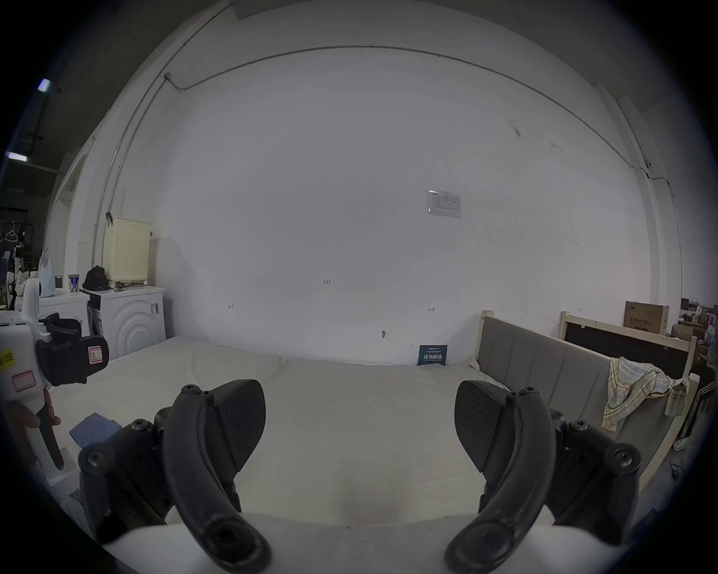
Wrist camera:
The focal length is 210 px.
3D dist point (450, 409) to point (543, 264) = 1.268 metres
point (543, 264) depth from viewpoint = 1.158 metres
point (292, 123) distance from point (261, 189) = 0.545 metres
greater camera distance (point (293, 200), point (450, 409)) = Point (293, 200)
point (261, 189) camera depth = 1.189 metres
